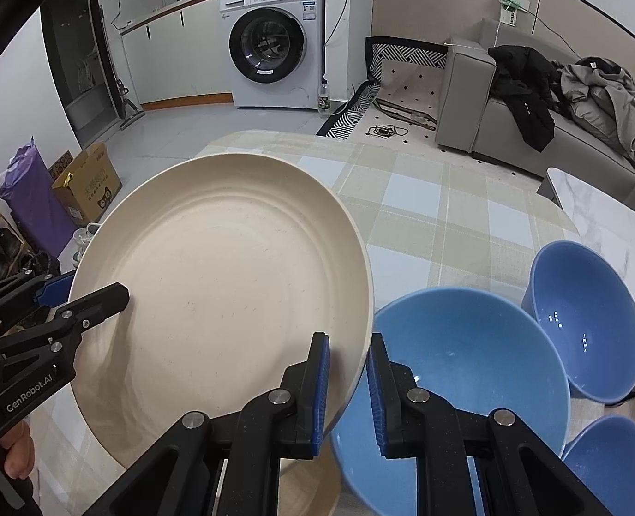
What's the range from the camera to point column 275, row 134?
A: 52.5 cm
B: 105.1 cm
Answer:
A
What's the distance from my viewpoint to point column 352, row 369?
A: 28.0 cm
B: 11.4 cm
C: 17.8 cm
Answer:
B
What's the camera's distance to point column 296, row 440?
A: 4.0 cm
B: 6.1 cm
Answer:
B
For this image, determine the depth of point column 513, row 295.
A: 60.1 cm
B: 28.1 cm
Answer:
B
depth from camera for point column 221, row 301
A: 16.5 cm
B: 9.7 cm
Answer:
A
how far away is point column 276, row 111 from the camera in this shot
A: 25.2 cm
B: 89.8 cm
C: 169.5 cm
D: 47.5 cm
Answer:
C
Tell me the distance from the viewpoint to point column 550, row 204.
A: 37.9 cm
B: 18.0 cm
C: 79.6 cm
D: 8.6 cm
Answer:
A
